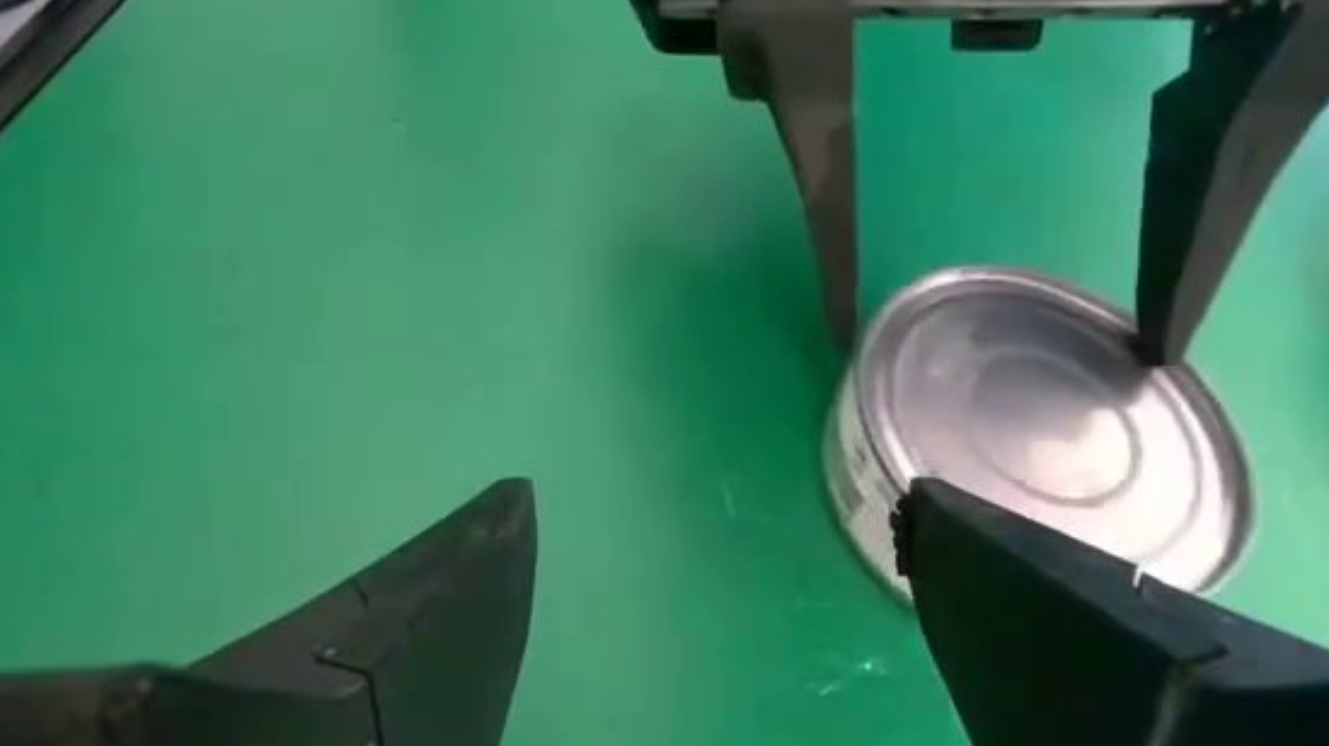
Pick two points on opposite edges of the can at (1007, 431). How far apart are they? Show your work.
True span ≈ 8.8 cm
Opposite edges: (839, 435), (1231, 426)
Span in pixels = √((1231 − 839)² + (435 − 426)²) = 392 px
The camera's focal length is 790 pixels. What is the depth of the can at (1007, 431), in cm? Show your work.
Depth = focal length × true span ÷ span in pixels = 790 × 8.8 ÷ 392 = 17.7 cm
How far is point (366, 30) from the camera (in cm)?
27.1
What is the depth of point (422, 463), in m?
0.18
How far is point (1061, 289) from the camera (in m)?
0.19
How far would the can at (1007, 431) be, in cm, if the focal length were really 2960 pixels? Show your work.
Depth = focal length × true span ÷ span in pixels = 2960 × 8.8 ÷ 392 = 66.4 cm
